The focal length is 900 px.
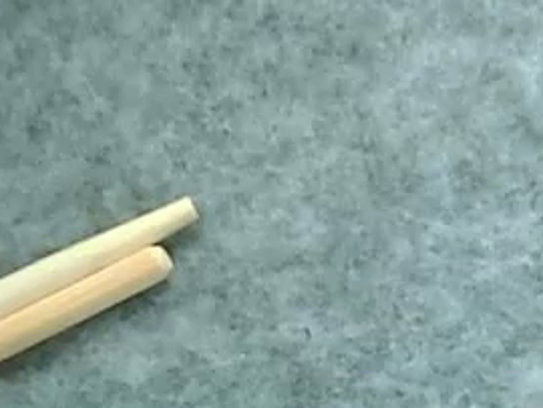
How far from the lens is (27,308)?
14.4cm

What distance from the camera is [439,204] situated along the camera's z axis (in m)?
0.144

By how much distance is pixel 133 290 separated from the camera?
14.5cm

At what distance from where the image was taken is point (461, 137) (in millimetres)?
146

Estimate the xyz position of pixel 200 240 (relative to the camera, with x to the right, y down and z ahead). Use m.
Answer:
(-0.011, 0.006, 0.148)

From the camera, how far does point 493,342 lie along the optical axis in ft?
0.447

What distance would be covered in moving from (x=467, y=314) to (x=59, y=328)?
63 mm

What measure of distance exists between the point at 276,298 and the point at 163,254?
0.018m

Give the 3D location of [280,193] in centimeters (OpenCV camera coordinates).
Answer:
(0.1, -0.2, 14.8)

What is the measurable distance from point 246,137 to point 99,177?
0.024m

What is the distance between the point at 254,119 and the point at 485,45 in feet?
0.131

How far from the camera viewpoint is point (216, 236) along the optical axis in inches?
5.83

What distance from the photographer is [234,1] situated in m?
0.159

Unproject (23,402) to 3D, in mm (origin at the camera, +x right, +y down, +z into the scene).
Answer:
(-38, 31, 145)

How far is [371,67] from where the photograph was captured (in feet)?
0.498

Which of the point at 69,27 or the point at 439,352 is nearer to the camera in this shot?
the point at 439,352

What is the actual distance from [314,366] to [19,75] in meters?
0.069

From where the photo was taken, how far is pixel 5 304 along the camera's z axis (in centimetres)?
14.4

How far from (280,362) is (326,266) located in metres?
0.017
